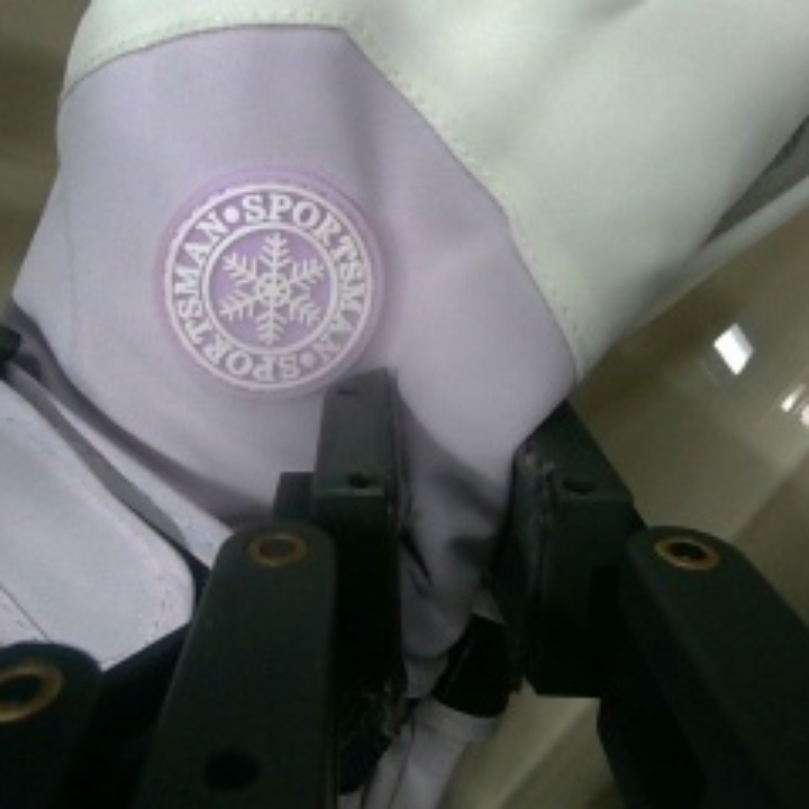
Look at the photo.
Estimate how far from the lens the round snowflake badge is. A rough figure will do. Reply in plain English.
The estimated depth of the round snowflake badge from the camera is 8 cm.
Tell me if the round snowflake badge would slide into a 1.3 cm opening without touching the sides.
No
